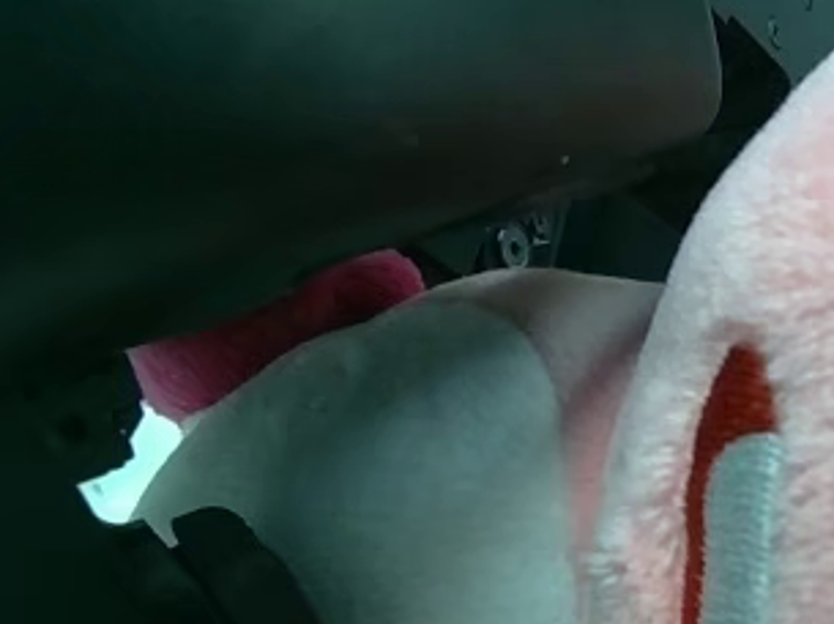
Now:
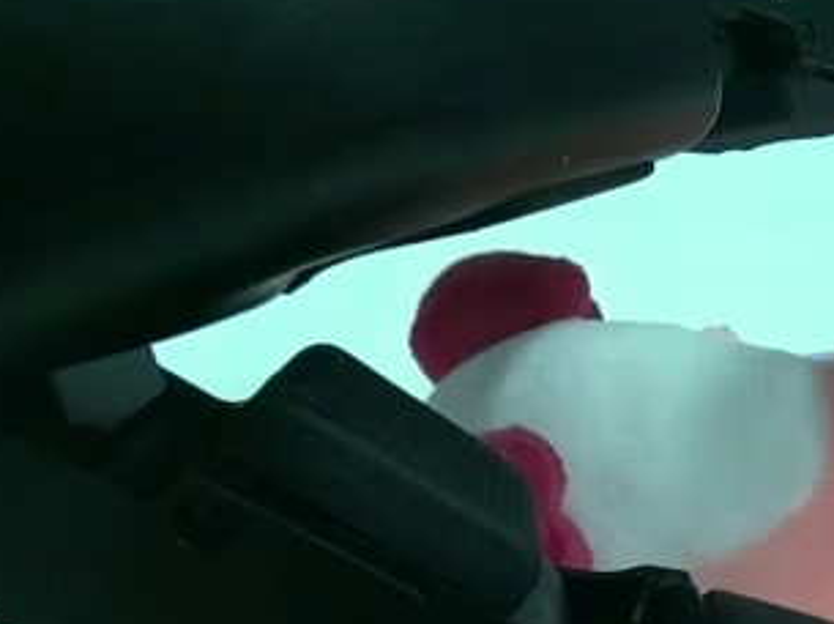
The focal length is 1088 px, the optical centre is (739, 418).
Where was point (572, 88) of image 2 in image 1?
on the gripper
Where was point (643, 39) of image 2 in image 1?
on the gripper
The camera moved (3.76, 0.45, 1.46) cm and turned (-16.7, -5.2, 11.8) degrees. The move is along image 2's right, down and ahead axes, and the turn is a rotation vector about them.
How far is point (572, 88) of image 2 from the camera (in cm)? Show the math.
Same point in image 1: it moves with the camera, so can't triangulate
Depth by eye: about 7.8 cm
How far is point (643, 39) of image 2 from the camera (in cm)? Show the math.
Same point in image 1: it moves with the camera, so can't triangulate
Depth by eye: about 8.4 cm
